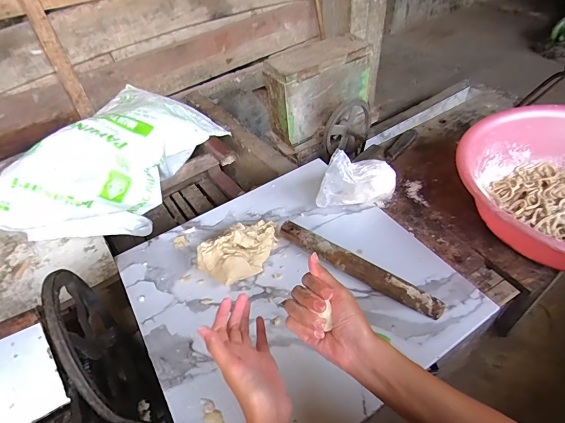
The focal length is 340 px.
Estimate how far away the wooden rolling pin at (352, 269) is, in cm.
59.4
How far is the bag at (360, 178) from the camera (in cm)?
68.5
